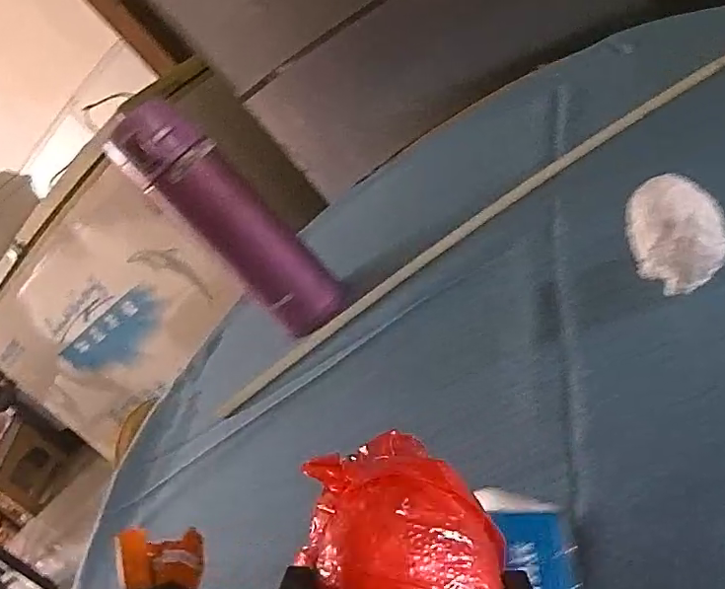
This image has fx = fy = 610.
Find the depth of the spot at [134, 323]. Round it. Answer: It's roughly 133 centimetres from the lens.
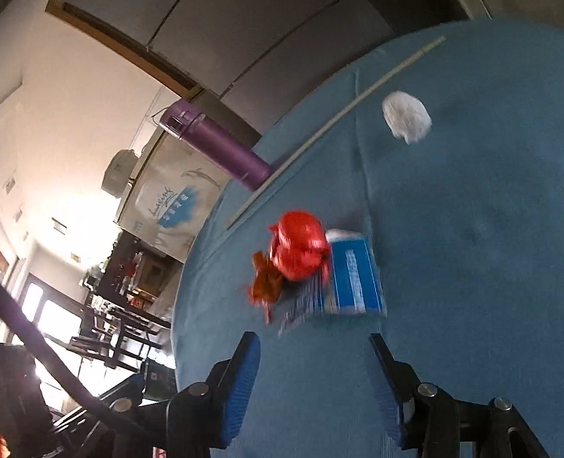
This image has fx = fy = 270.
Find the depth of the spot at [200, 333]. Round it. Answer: It's roughly 37 centimetres from the lens.
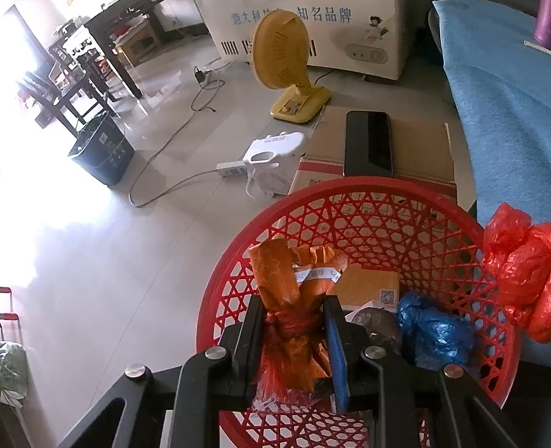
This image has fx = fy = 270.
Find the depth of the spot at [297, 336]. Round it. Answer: It's roughly 10 centimetres from the lens.
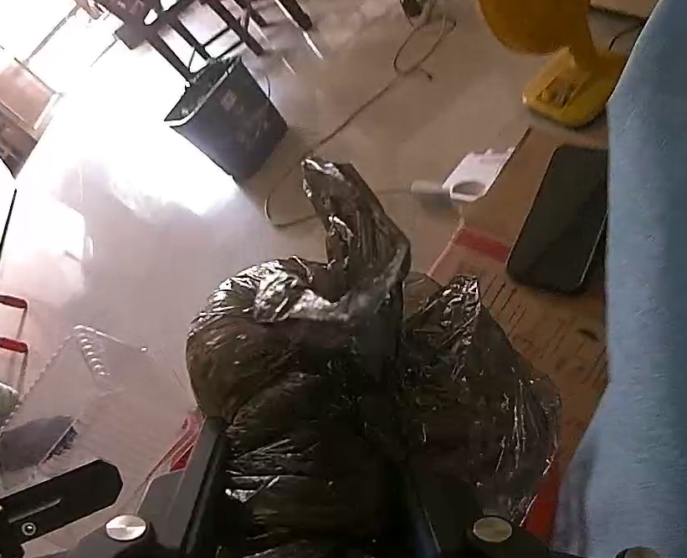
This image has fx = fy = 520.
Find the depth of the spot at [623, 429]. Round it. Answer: It's roughly 14 centimetres from the lens.
